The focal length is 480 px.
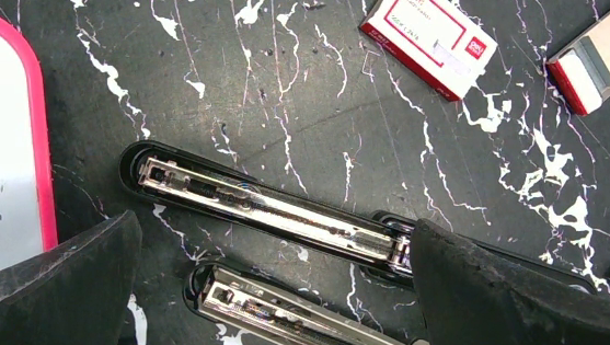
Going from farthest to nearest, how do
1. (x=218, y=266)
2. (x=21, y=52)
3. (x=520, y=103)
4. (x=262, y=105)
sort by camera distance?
(x=520, y=103)
(x=262, y=105)
(x=218, y=266)
(x=21, y=52)

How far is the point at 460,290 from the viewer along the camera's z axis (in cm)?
10.9

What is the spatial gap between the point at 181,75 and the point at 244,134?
4.4cm

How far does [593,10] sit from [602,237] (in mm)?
140

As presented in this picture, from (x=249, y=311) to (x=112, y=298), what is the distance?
4.41 inches

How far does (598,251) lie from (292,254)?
0.196m

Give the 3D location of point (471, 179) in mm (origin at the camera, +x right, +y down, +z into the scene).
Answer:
(96, 4, 281)

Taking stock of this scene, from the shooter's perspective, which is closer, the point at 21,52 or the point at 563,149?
the point at 21,52

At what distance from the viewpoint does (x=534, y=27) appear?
286 millimetres

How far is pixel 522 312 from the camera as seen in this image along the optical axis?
82 millimetres

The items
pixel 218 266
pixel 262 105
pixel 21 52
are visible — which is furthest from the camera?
pixel 262 105

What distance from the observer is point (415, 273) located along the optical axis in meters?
0.145

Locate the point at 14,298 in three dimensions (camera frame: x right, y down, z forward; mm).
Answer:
(-51, 22, 80)

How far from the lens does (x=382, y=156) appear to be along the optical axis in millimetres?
267

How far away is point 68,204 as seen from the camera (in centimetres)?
22.9

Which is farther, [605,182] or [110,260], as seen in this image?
[605,182]

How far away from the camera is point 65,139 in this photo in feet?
0.744

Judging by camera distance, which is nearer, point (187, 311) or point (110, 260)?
point (110, 260)

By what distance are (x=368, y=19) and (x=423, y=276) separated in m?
0.161

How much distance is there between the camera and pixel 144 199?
0.237 metres

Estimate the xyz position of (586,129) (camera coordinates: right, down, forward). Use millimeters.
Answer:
(172, -26, 298)

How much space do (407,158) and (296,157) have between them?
6.5cm

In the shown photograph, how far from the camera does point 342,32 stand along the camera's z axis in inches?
10.15
